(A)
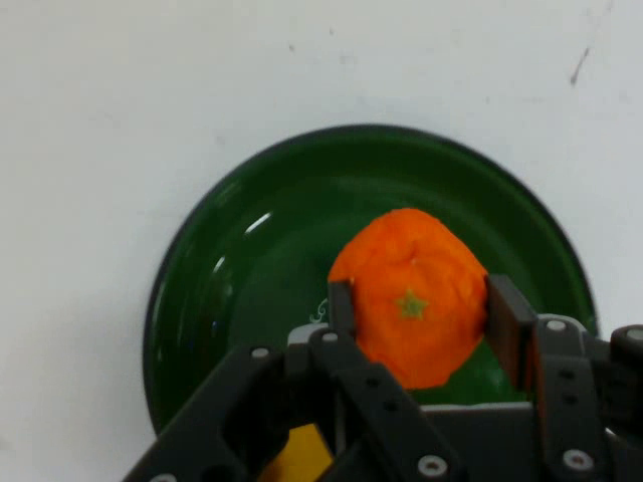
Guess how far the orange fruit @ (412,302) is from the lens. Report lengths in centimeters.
Approximately 18.7 centimetres.
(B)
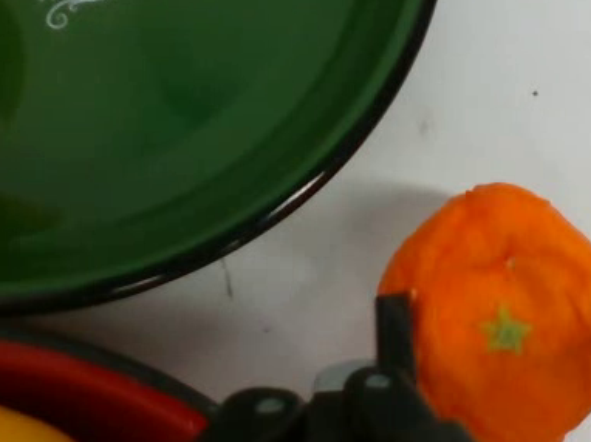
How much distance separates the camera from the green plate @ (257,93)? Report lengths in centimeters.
Approximately 26.1 centimetres.
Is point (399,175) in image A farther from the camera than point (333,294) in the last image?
Yes.
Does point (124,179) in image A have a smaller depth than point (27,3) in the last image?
No.
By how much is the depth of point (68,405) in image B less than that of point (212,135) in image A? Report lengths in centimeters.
15.3 centimetres.
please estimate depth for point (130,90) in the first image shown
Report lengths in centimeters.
Approximately 38.1 centimetres.
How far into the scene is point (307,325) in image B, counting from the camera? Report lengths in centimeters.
Approximately 25.6 centimetres.
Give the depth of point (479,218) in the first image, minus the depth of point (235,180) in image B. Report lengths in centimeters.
7.6 centimetres.
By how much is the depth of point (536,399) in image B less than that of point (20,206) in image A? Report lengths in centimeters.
19.2 centimetres.
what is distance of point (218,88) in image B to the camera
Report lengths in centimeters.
Approximately 26.1 centimetres.
